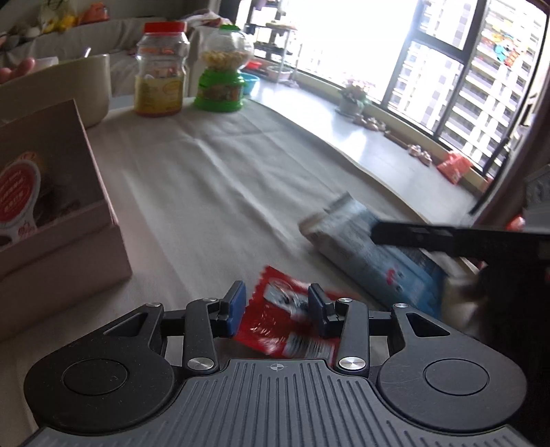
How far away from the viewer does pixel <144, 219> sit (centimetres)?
19.1 cm
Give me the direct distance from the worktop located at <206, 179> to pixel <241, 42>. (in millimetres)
264 mm
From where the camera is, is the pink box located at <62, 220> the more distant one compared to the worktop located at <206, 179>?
No
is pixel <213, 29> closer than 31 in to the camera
No
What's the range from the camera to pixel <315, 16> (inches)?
87.5 in
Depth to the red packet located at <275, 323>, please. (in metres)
0.140 m
